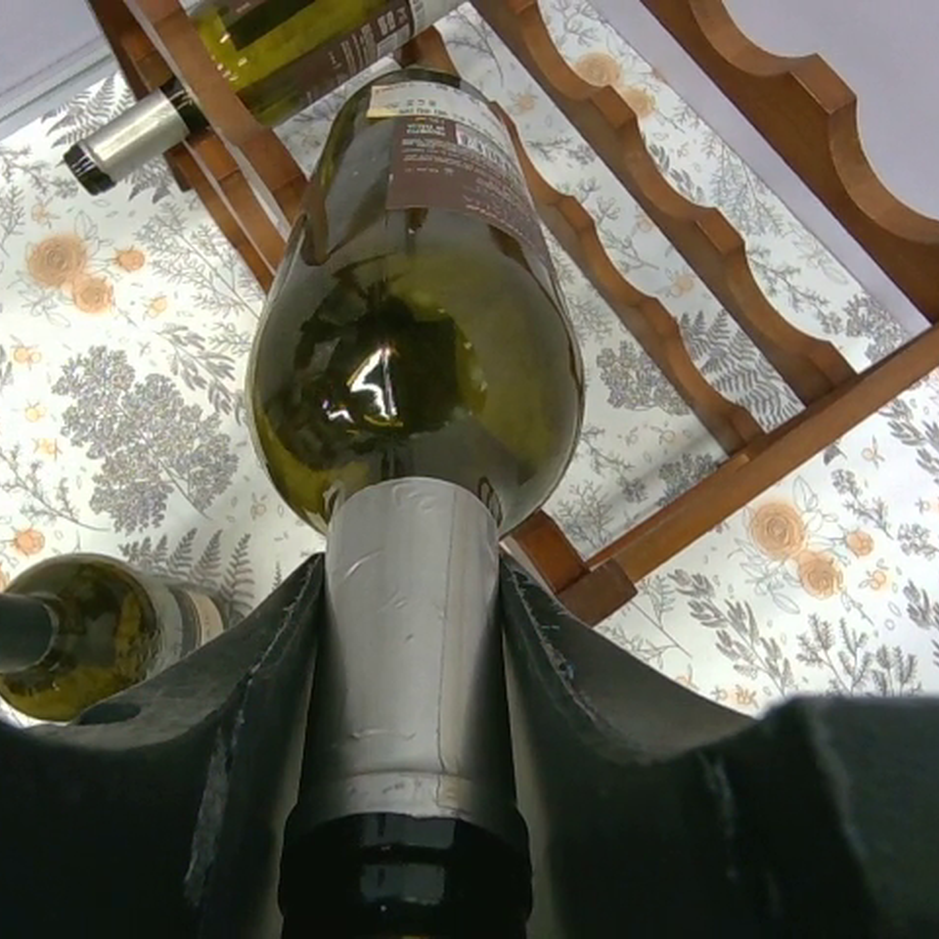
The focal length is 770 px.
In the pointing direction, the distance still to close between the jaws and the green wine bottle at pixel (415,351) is 2.6 cm.
